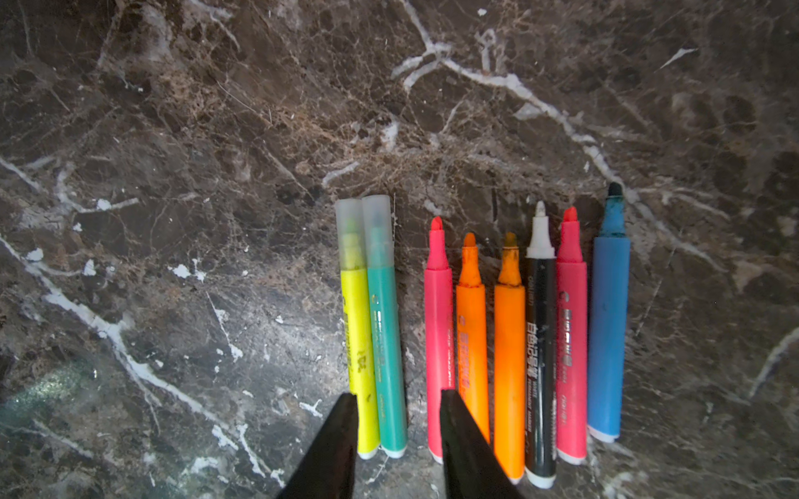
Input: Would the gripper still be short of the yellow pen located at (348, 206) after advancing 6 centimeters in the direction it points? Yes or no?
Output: yes
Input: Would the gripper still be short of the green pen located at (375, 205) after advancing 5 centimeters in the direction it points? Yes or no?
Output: yes
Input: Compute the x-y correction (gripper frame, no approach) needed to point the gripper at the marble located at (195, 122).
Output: 12.2 centimeters to the left, then 7.6 centimeters up
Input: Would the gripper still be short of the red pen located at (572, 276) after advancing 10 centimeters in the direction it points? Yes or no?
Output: no
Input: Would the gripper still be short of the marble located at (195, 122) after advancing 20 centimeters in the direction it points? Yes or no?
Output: no
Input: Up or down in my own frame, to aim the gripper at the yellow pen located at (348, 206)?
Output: up
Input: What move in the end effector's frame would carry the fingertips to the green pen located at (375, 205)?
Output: 1.3 centimeters to the left, then 4.2 centimeters up, then 7.7 centimeters forward
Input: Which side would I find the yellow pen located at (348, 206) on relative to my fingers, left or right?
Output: left
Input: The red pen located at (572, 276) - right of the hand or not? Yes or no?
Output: yes
